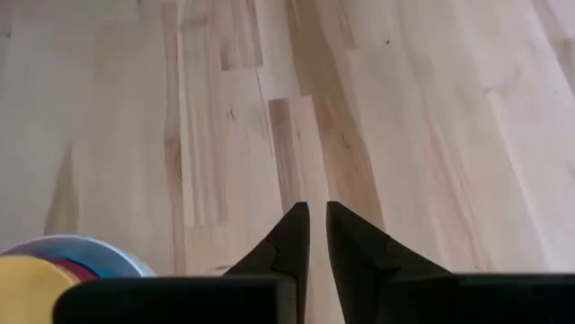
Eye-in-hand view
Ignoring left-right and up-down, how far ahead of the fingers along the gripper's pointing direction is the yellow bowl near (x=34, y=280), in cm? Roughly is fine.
5 cm
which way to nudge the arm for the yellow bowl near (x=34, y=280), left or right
left
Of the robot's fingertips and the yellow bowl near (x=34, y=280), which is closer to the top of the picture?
the robot's fingertips
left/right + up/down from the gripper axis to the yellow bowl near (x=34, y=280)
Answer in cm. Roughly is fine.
left 17 cm; down 8 cm
